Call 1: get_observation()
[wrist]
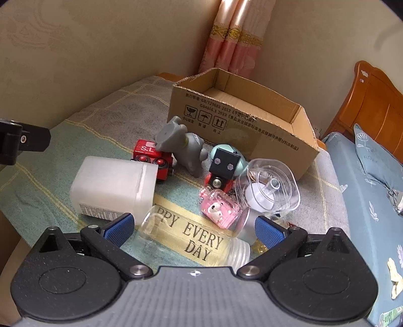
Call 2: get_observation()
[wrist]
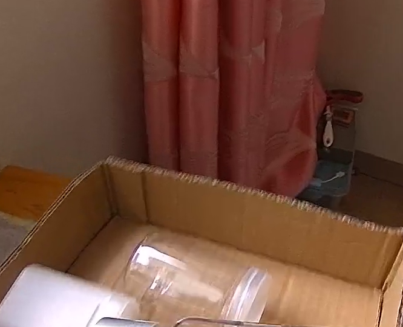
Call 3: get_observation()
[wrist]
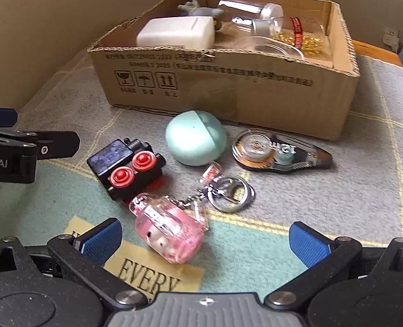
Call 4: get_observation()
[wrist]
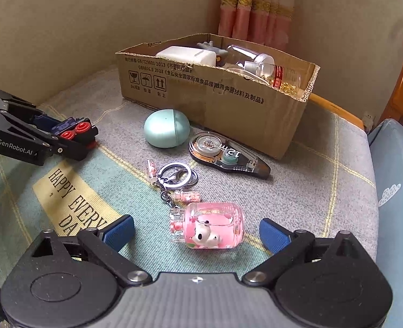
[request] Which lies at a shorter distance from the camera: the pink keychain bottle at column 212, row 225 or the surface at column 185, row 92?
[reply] pink keychain bottle at column 212, row 225
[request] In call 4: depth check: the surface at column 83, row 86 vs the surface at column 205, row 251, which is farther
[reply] surface at column 83, row 86
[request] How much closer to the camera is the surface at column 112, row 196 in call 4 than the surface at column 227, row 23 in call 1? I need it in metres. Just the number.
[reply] 0.380
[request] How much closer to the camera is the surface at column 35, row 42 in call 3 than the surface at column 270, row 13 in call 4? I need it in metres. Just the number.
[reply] 0.324
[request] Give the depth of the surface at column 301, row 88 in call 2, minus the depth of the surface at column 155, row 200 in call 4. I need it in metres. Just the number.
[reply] 0.796
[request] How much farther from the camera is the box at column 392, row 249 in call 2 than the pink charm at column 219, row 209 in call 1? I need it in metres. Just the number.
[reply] 0.101
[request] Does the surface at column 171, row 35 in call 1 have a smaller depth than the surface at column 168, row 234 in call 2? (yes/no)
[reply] No
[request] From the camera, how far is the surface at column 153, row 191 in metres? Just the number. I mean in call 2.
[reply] 0.351
